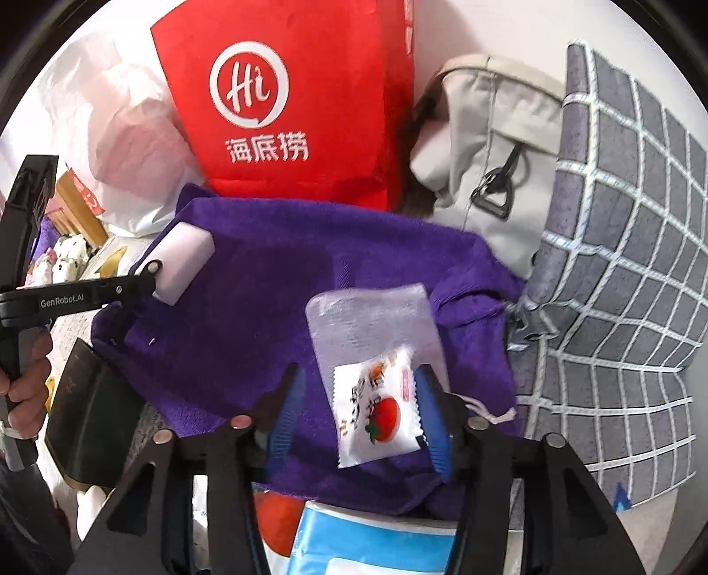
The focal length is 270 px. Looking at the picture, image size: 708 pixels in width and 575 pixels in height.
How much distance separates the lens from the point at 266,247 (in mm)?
258

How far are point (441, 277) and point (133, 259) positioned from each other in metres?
0.393

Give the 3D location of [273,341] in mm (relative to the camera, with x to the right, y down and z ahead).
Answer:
(-66, 31, 200)

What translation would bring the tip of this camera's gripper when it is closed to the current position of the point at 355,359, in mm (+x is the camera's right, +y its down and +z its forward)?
(-4, 2, 44)

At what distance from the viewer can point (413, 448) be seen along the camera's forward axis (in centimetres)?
12.9

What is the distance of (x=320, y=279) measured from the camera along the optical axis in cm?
23.0

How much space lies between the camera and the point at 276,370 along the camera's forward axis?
0.186m

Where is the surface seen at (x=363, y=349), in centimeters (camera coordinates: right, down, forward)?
(0.2, 3.2, 17.7)

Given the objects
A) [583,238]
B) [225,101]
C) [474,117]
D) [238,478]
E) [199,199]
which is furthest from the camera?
[199,199]

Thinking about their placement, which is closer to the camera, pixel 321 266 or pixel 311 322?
pixel 311 322

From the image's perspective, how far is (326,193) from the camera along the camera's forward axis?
238mm

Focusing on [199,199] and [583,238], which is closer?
[583,238]

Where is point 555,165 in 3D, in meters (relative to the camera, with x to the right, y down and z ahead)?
(0.136, -0.094, 0.135)

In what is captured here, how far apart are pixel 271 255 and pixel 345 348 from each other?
0.129 meters

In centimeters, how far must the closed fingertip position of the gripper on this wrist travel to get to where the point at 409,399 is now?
3.4

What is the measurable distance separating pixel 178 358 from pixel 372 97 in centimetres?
25.8

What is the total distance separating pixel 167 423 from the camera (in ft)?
0.472

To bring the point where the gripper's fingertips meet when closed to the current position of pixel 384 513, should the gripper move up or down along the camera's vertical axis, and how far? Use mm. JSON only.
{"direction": "down", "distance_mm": 60}

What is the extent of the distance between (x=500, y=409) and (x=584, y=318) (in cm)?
9.0

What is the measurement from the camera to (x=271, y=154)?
0.217 meters

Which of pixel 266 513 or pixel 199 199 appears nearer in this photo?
pixel 266 513

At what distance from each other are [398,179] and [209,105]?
202mm

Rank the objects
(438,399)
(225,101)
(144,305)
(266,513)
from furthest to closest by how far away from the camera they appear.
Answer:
(144,305) → (225,101) → (266,513) → (438,399)

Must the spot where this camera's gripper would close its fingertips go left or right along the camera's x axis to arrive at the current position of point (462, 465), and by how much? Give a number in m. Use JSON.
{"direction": "right", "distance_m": 0.026}

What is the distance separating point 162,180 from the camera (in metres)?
0.249

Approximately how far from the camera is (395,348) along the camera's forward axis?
0.574 feet
